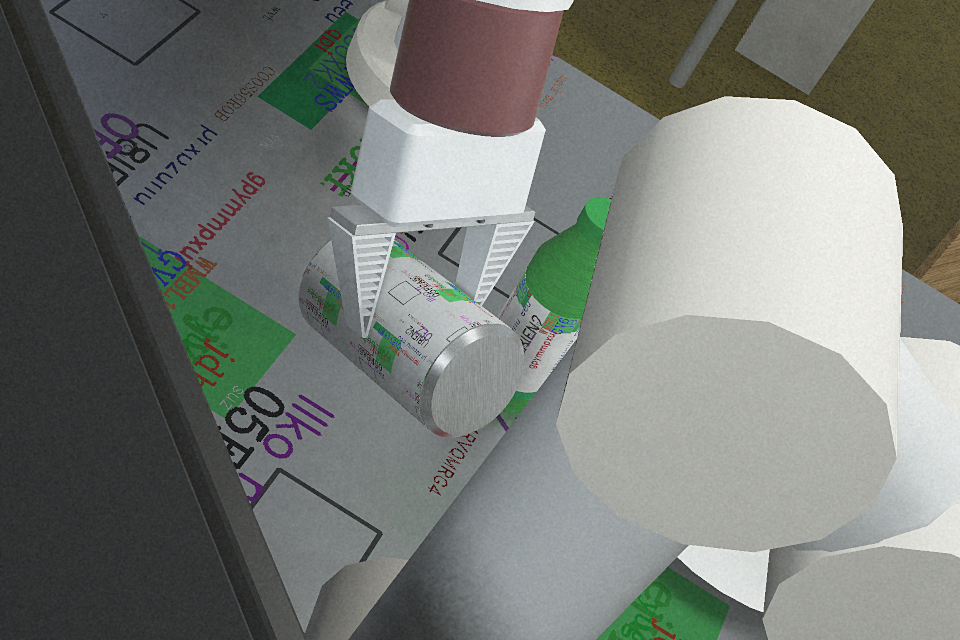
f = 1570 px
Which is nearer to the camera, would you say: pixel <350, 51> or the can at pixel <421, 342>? The can at pixel <421, 342>
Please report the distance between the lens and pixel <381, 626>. 64.1 cm
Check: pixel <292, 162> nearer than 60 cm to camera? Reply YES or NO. NO
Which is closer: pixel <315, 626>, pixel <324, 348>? Pixel <315, 626>
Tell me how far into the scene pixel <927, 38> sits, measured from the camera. 298.9 cm
